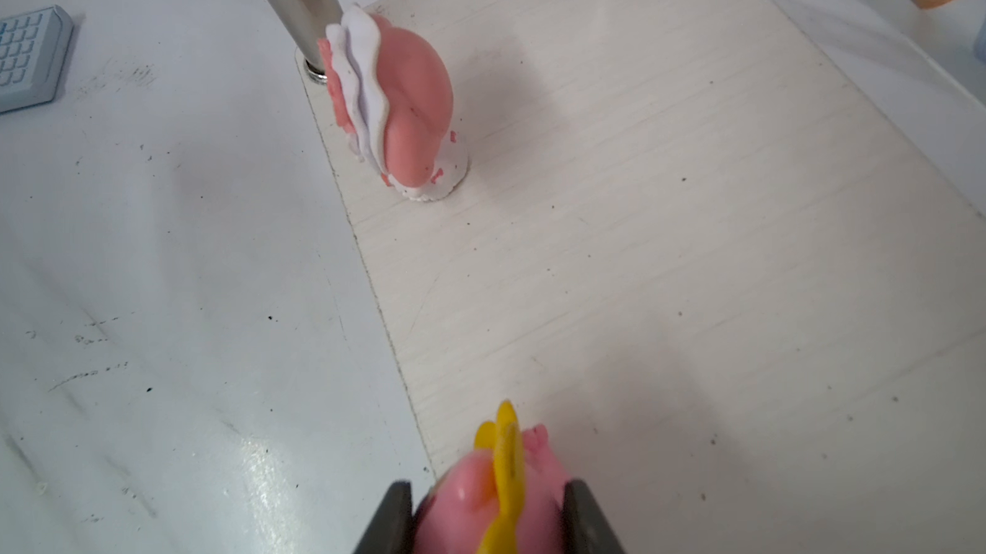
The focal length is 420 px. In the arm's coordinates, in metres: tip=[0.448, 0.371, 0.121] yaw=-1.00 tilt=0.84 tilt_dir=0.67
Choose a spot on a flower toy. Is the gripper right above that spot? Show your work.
Flower toy: at (464, 535)
Going straight down, the gripper lands at: (488, 509)
Offset right in the picture ~ -0.002 m
Offset up in the picture ~ -0.002 m
Picture right, in the arm's axes = (cos(yaw), sin(yaw)) = (cos(-1.00), sin(-1.00)) = (0.540, -0.841)
Picture up, in the arm's axes = (-sin(yaw), cos(yaw)) = (0.841, 0.540)
Move = offset right * picture right + offset up * picture up = -0.002 * (0.540, -0.841) + (-0.002) * (0.841, 0.540) = (-0.003, 0.001) m
New position = tip + move = (0.448, 0.371) + (-0.003, 0.001) = (0.445, 0.372) m
Length of the move = sqrt((-0.003)**2 + 0.001**2) = 0.003 m
Lined up (within 0.02 m)? 0.003 < 0.02, so yes
